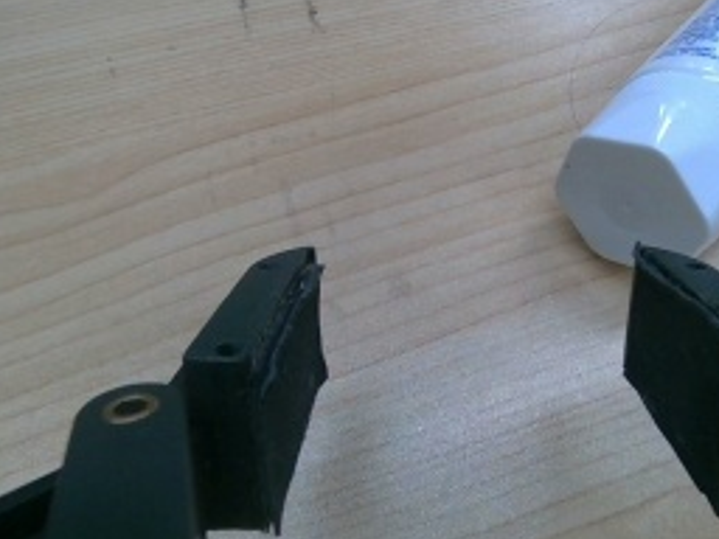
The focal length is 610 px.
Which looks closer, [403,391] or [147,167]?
[403,391]

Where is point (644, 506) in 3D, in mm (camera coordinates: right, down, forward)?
(58, 48, 119)

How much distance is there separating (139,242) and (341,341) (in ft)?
0.20

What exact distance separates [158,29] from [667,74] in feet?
0.50

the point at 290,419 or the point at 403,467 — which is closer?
the point at 290,419

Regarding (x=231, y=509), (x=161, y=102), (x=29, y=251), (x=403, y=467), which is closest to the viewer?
(x=231, y=509)

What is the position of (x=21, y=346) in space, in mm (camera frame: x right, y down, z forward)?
(-79, 18, 151)

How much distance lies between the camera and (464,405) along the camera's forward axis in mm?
133

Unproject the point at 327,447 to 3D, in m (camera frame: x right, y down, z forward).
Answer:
(-0.007, 0.038, 0.132)

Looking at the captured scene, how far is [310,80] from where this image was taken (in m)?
0.18

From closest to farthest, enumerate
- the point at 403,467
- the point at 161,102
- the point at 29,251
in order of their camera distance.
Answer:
the point at 403,467 → the point at 29,251 → the point at 161,102

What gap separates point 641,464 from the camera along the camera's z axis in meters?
0.12

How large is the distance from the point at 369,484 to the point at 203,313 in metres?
0.06

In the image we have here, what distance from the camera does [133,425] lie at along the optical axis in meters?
0.07

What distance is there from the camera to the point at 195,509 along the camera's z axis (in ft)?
0.18

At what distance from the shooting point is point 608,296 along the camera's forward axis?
14.1cm

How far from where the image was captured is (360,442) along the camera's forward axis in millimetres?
132

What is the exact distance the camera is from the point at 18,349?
15.1 cm

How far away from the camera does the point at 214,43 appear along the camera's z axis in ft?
0.64

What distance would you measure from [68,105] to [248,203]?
69 mm

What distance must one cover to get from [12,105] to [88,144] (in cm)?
3.1

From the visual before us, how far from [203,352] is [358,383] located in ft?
0.23

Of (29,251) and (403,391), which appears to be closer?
(403,391)
